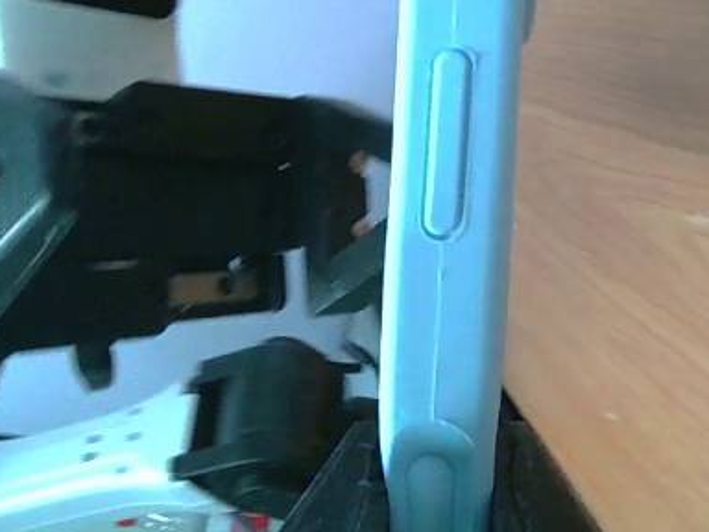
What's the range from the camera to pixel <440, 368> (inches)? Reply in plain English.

In camera coordinates, pixel <440, 368> has a depth of 2.7 inches.

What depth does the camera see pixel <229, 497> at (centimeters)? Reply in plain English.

The estimated depth of pixel <229, 497> from the camera is 38.3 centimeters.

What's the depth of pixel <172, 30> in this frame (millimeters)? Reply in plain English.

In this image, the depth of pixel <172, 30> is roughly 207 millimeters.

